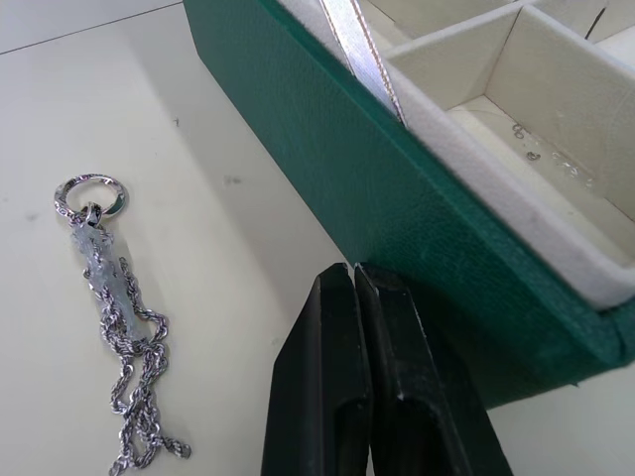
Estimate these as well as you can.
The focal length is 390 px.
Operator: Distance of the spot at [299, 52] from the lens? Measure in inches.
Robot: I'd estimate 3.2in.
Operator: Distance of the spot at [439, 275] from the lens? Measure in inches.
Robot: I'd estimate 2.8in.
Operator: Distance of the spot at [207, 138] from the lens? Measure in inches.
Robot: I'd estimate 5.8in.
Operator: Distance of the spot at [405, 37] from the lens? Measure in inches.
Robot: I'd estimate 6.9in.
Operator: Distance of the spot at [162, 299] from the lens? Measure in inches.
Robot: I'd estimate 4.4in.
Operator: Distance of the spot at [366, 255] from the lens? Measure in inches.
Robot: I'd estimate 3.8in.
